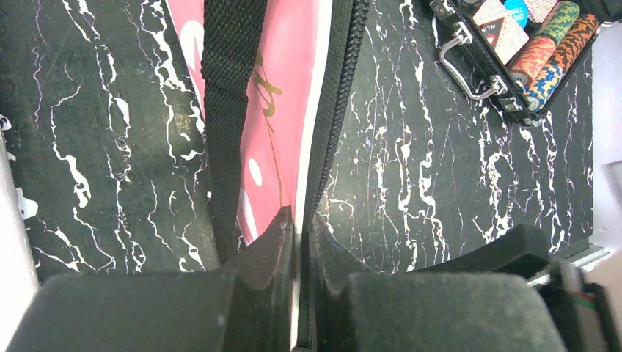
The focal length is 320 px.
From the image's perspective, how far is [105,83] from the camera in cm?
31.1

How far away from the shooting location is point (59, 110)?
0.986 feet

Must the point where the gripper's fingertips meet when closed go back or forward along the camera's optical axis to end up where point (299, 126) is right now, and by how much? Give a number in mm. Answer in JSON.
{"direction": "back", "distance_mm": 22}

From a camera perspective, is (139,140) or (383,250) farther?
(383,250)

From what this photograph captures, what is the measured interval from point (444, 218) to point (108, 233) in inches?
17.53

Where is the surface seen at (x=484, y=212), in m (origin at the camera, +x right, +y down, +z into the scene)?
(0.292, 0.053, 0.513)

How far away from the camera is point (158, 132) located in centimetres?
33.3

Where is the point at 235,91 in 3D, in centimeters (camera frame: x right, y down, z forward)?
(-3.8, -4.7, 17.1)

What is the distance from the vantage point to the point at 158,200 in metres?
0.34

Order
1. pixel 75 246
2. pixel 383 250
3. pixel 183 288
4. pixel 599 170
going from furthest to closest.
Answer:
pixel 599 170 → pixel 383 250 → pixel 75 246 → pixel 183 288

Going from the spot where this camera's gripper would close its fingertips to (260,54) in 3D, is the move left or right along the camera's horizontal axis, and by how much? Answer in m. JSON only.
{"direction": "left", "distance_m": 0.019}

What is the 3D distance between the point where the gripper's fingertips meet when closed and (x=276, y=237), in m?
0.04

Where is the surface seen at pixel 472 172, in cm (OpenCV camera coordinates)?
(26.1, -1.1, 49.4)

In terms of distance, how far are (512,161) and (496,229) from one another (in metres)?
0.12

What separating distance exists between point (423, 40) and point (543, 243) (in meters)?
0.38

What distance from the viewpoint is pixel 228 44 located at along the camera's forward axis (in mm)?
154

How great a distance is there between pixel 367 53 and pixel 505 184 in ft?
1.07

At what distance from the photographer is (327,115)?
0.12m

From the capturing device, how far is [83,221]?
1.043ft

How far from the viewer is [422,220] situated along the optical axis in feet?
1.54

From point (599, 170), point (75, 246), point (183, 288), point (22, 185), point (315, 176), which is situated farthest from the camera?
point (599, 170)

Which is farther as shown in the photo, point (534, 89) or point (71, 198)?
point (534, 89)

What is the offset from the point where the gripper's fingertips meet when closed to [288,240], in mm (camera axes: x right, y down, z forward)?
(-3, 3, -46)

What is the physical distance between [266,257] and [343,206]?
0.34 metres

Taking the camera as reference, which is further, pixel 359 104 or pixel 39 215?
pixel 359 104

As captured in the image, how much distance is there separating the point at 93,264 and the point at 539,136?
67.6 centimetres

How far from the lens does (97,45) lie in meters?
0.30
